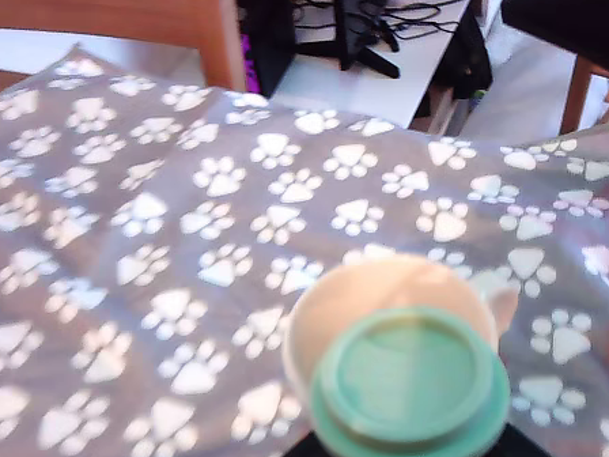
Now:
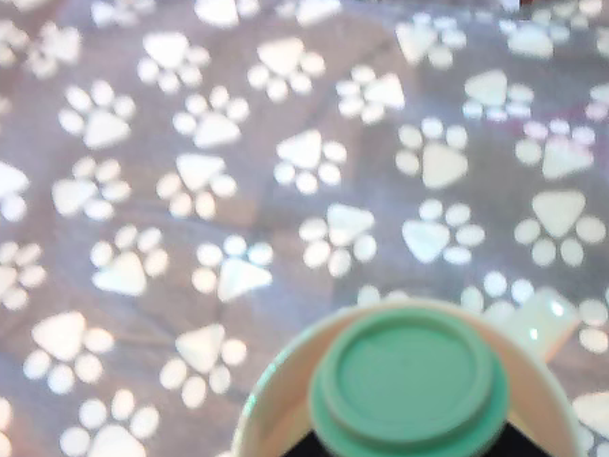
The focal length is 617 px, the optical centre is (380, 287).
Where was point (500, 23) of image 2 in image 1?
[502, 147]
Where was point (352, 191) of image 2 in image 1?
[384, 237]
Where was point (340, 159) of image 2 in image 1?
[378, 217]
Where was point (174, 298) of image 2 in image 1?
[251, 289]
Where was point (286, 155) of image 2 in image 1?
[341, 212]
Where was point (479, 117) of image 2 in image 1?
[477, 200]
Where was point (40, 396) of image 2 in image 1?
[149, 339]
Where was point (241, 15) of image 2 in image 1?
[325, 129]
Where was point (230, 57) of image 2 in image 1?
[314, 152]
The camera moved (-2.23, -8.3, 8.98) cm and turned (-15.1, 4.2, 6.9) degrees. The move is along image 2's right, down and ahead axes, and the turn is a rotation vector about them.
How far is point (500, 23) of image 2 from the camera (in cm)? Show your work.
Match in image 1: (502, 147)
Lens distortion: small
Without the rotation = (502, 147) rotated by (15.1, -4.2, -6.9) degrees = (436, -49)
Shift in y = -49 − 23 = -72 px
Pixels from centre = -49 − 287 = -336 px
Depth = (focal length × move down − pixels from centre × move ahead) / shift = (617 × (-8.3) − (-336) × 8.98) / (-72) = (-5121.1 − (-3017.28)) / (-72) = -2103.82 / (-72) = 29.2 cm
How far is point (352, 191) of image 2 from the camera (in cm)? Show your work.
Match in image 1: (384, 237)
Lens distortion: small
Without the rotation = (384, 237) rotated by (15.1, -4.2, -6.9) degrees = (321, 68)
Shift in y = 68 − 191 = -123 px
Pixels from centre = 68 − 287 = -219 px
Depth = (focal length × move down − pixels from centre × move ahead) / shift = (617 × (-8.3) − (-219) × 8.98) / (-123) = (-5121.1 − (-1966.62)) / (-123) = -3154.48 / (-123) = 25.6 cm
